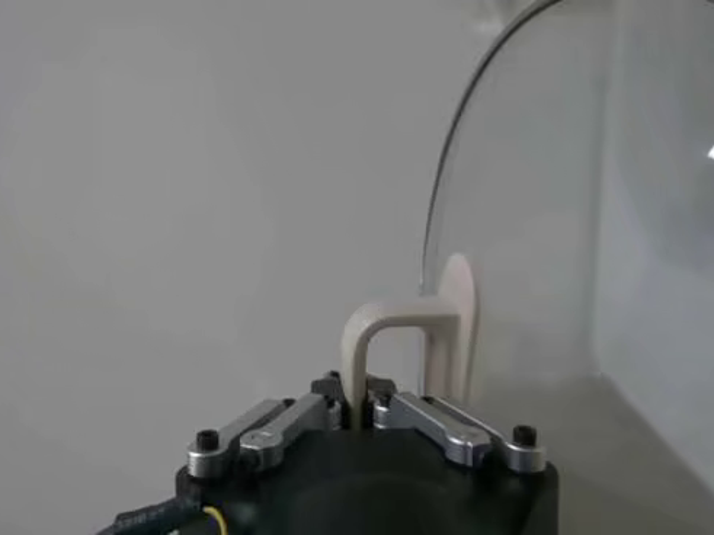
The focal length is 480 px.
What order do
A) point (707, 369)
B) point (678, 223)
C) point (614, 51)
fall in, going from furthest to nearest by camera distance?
point (614, 51), point (678, 223), point (707, 369)

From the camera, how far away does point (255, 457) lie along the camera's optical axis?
154 mm

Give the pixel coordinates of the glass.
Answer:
(611,204)

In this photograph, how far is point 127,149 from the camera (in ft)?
2.002

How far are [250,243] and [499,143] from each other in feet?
1.120

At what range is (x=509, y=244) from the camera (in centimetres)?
62.6

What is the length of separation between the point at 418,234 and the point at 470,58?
216 mm

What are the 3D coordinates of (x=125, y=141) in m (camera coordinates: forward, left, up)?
(0.607, 0.304, 0.165)

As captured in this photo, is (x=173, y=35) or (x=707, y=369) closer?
(x=707, y=369)

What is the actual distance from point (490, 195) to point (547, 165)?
0.074 meters

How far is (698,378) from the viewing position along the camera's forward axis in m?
0.427

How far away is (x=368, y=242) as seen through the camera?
0.630 meters

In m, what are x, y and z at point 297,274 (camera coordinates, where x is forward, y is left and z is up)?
(0.647, 0.082, -0.009)

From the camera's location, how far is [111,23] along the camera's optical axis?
56.8 cm

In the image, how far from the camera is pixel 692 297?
428mm

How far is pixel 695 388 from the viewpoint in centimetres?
43.0

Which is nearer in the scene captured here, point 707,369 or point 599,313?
point 707,369

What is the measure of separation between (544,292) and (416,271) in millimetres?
169
